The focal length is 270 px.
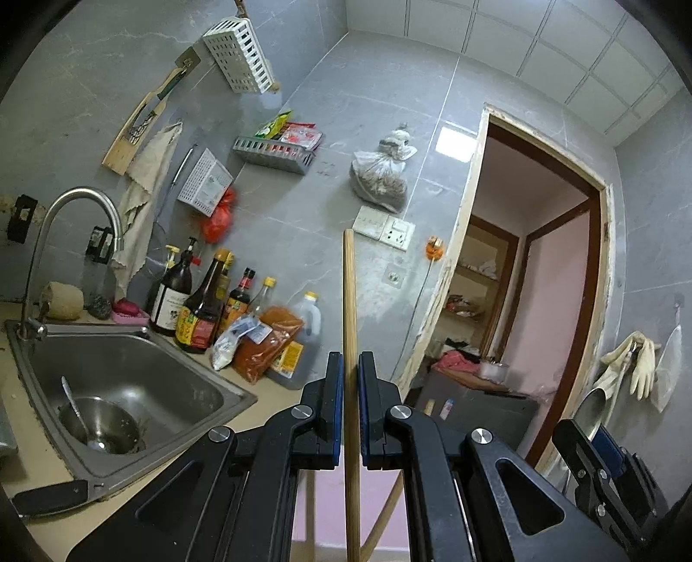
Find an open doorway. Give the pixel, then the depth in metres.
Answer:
(532, 268), 1.642 metres

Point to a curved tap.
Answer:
(83, 192)

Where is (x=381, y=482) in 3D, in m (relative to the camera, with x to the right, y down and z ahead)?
(0.053, 0.302, 0.339)

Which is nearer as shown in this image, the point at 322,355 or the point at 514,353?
the point at 322,355

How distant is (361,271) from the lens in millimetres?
754

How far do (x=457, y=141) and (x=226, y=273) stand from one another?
897 millimetres

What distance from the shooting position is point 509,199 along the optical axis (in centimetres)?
187.8

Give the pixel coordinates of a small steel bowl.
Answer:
[102,426]

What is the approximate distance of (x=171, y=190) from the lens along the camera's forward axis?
22.04 inches

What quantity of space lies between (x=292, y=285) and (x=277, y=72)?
0.782 metres

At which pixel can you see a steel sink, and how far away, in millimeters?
(130, 381), 433 millimeters

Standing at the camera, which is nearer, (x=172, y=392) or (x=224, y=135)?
(x=172, y=392)

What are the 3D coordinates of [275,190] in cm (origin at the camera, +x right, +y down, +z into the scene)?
(-23.6, -33.1, 80.1)

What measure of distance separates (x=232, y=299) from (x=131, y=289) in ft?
0.978

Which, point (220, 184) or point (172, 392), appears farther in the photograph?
point (220, 184)

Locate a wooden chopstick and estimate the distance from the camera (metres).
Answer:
(349, 298), 0.144 metres

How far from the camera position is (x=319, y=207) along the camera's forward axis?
78.2 cm

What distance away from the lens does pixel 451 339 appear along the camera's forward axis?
1.997m

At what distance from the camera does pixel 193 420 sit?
1.471 ft

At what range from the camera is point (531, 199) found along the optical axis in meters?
1.705

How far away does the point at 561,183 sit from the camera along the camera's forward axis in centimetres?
131.0

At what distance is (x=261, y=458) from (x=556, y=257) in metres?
1.922
